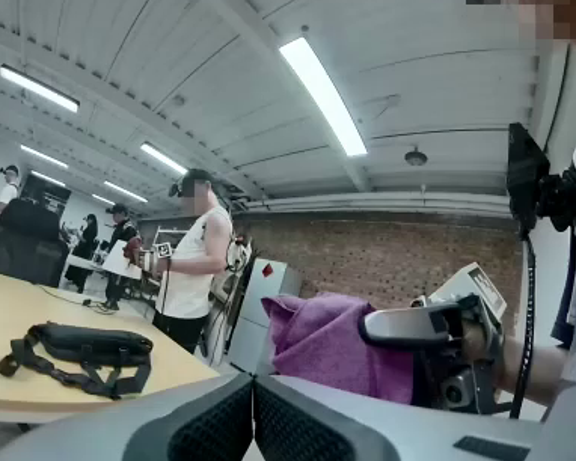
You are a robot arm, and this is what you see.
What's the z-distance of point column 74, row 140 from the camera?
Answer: 134.3 inches.
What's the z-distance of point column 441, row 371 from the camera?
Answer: 6.9 inches.
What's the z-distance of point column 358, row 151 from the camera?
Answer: 84.3 inches.
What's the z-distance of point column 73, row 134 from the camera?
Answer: 120.9 inches.
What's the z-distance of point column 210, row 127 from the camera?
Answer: 113.2 inches.
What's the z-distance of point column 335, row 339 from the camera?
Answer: 6.8 inches.
